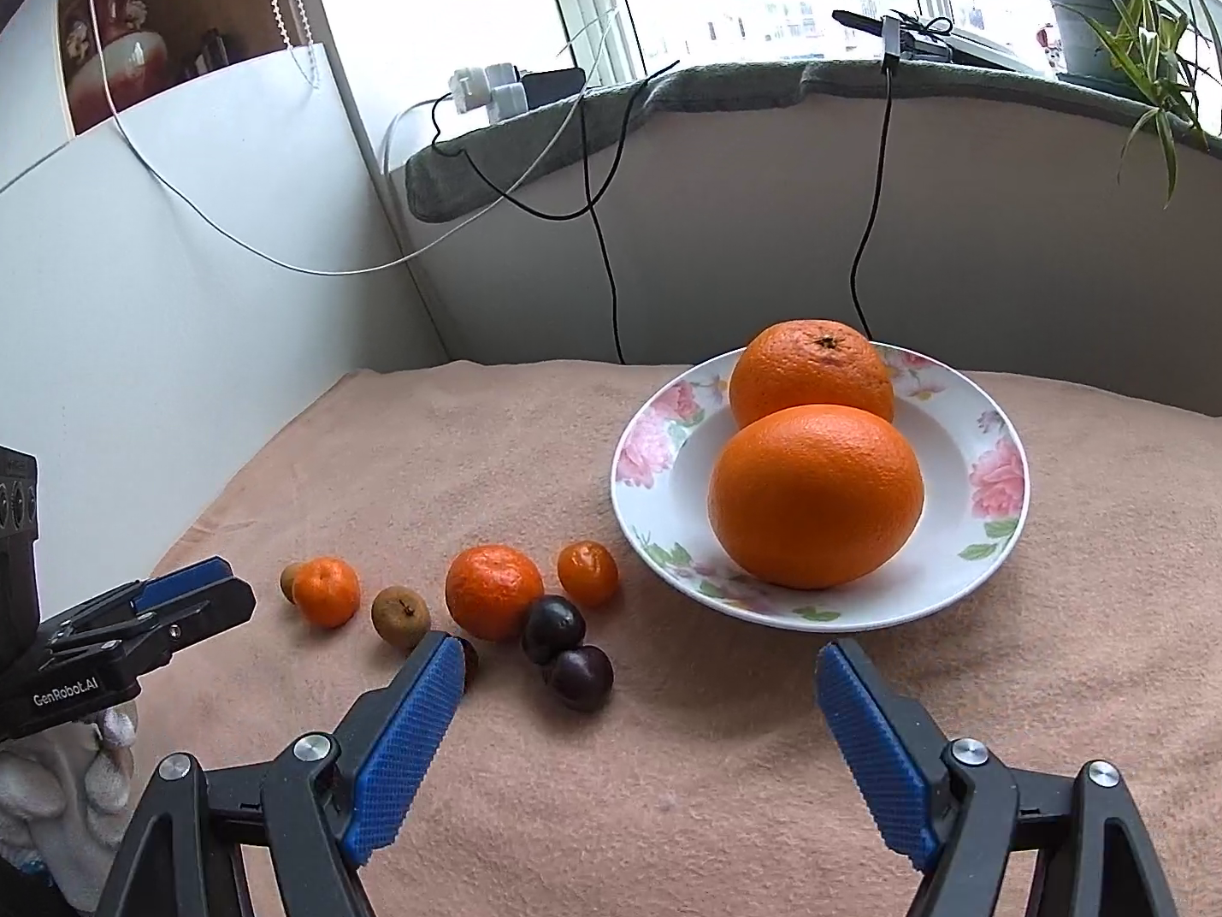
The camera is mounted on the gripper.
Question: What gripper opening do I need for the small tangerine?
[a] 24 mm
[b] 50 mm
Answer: a

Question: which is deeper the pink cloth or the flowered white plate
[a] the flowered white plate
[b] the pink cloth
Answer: a

